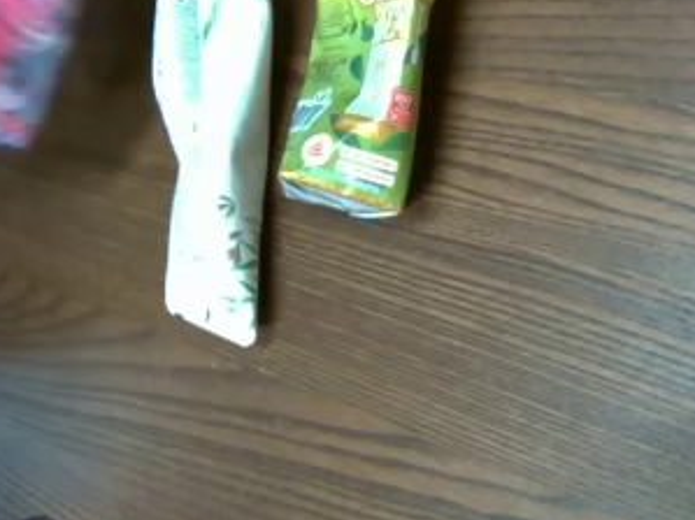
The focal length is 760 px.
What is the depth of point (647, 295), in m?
0.299
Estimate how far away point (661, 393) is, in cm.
29.5
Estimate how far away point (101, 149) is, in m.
0.456
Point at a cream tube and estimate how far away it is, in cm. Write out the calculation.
Position in the image: (210, 45)
Endpoints: (163, 115), (265, 118)
Apparent size = sqrt((265 - 163)^2 + (118 - 115)^2) = 102 px
Real size ≈ 4.9 cm
Depth = focal length * real size / apparent size = 760 * 4.9 / 102 = 36.5 cm
